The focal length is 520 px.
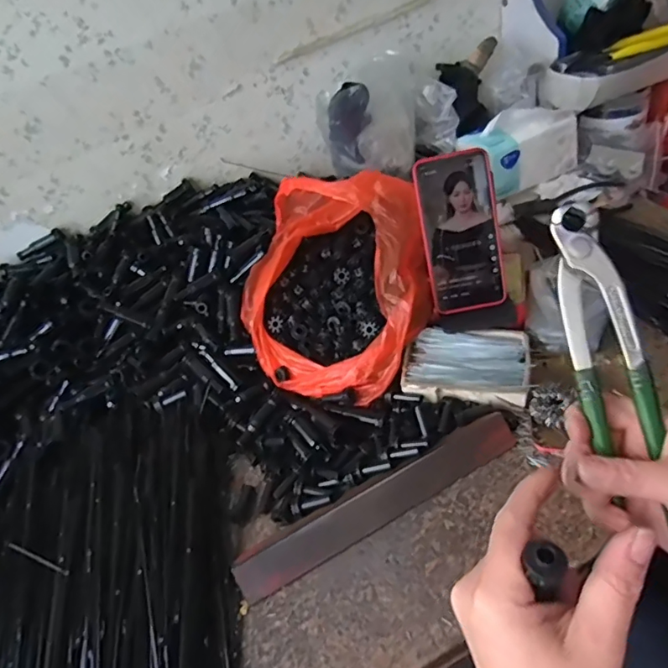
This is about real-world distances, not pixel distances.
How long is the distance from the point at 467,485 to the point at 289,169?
0.569m

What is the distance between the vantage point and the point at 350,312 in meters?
0.598

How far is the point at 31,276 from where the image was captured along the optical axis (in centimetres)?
71.6

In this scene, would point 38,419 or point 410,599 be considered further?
point 38,419

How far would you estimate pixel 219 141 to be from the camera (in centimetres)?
76.2

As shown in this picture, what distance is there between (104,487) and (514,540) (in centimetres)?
42.7

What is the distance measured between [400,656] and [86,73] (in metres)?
0.720

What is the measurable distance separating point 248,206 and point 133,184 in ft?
0.554

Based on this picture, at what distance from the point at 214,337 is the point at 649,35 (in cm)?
73.3

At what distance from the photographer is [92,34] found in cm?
62.5

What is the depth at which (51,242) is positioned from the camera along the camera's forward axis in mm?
729

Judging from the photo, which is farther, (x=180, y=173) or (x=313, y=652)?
(x=180, y=173)

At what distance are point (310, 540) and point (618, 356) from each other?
37.2cm

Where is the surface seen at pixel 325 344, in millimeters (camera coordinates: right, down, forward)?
(-10, 12, 580)

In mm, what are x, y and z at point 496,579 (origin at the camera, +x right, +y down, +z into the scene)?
(75, 113, 238)

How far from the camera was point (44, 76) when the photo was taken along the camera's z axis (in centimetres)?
63.0

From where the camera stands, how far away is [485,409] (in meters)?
0.523

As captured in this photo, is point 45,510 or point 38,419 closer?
point 45,510

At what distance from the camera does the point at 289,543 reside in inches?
18.28

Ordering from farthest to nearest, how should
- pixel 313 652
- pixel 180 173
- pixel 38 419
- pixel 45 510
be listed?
1. pixel 180 173
2. pixel 38 419
3. pixel 45 510
4. pixel 313 652

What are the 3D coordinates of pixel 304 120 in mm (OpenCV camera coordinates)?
(-46, -330, 801)

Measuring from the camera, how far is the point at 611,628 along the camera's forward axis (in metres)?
0.223

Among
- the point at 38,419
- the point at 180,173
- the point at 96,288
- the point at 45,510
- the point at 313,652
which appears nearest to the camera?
the point at 313,652
